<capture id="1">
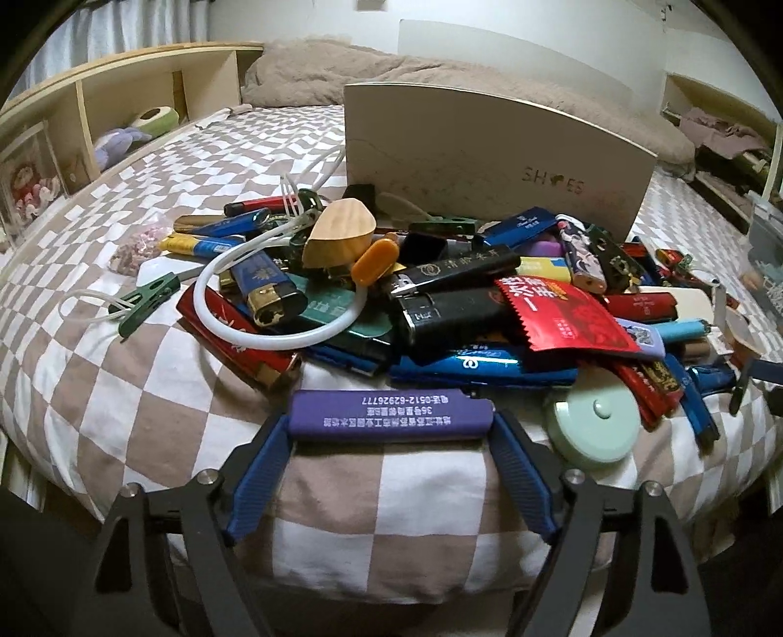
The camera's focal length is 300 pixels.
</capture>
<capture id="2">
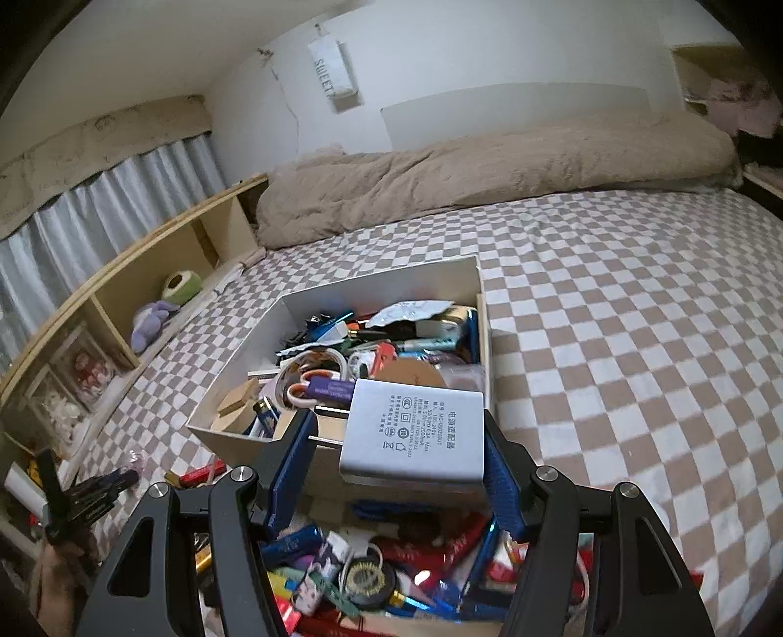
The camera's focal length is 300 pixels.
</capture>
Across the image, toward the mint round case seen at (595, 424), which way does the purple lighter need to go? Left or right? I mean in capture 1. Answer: Right
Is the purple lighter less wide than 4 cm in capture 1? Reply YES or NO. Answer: YES
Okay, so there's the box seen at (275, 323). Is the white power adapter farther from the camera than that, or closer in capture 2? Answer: Closer
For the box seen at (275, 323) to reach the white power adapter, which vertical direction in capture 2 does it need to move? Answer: Down
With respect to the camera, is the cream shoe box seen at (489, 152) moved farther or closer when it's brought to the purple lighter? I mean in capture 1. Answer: Closer
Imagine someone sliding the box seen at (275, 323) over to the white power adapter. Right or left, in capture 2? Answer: Right
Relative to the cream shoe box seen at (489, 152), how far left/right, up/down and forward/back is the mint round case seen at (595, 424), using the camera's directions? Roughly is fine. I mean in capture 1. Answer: Right: 0 cm; down: 19 cm; back: 10 cm
